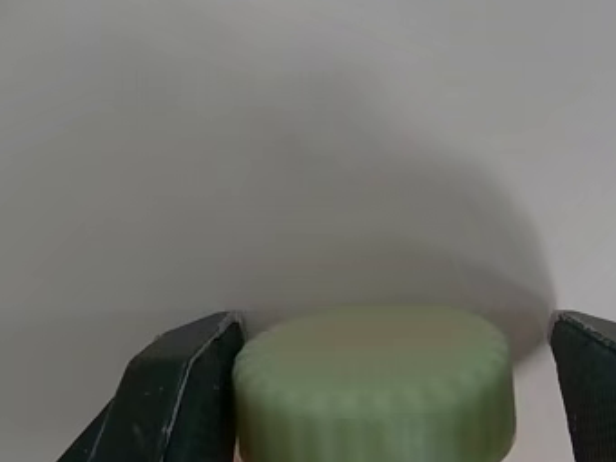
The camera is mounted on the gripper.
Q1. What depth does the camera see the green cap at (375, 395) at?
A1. That's 8.0 centimetres.

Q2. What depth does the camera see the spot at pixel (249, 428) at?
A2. That's 9.0 centimetres.

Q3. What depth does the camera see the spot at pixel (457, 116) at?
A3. That's 10.1 centimetres.

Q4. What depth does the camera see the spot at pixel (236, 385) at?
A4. That's 9.4 centimetres.

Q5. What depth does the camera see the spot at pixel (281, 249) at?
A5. That's 10.2 centimetres.

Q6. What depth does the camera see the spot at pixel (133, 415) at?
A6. That's 7.2 centimetres.

